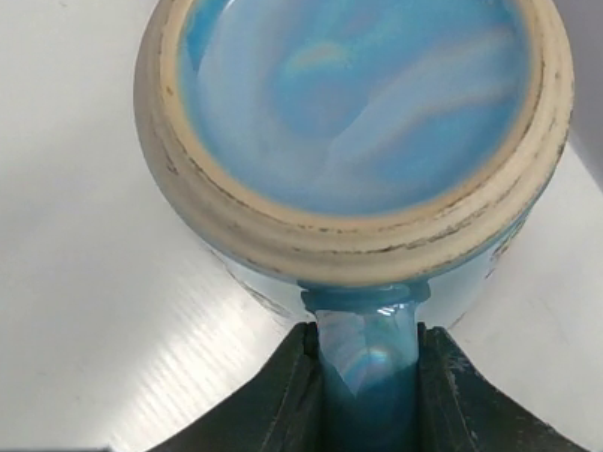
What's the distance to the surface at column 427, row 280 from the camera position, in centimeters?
approx. 10.6 centimeters
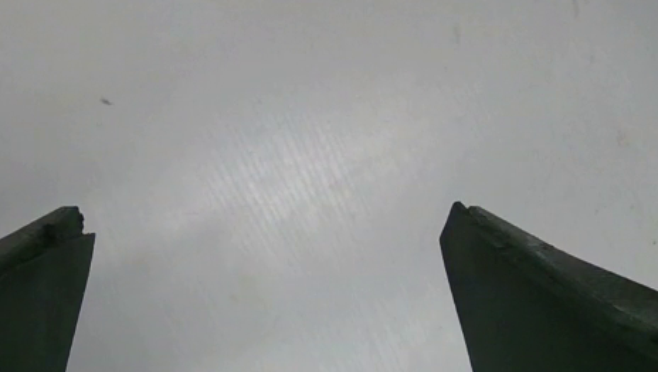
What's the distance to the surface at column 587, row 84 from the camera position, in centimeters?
approx. 43.2 centimeters
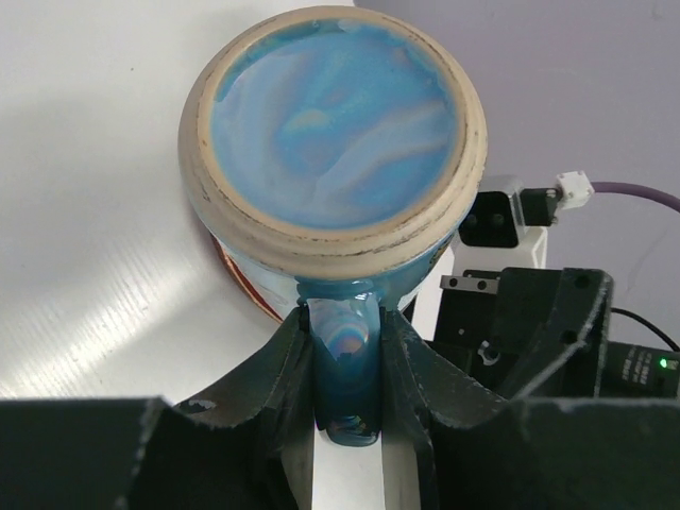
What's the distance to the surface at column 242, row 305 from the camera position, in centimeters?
approx. 44.5 centimeters
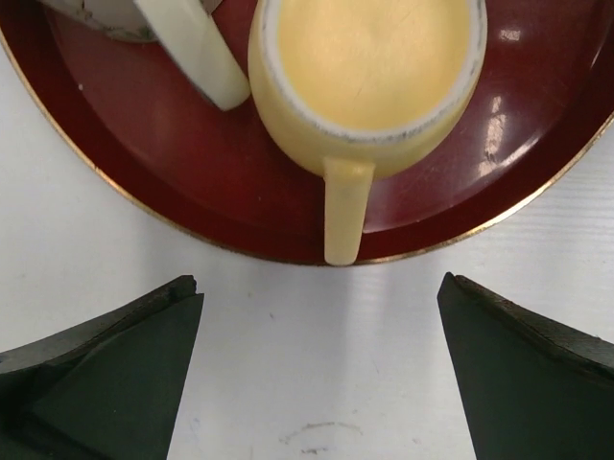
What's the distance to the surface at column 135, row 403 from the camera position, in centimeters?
approx. 9.9 centimeters
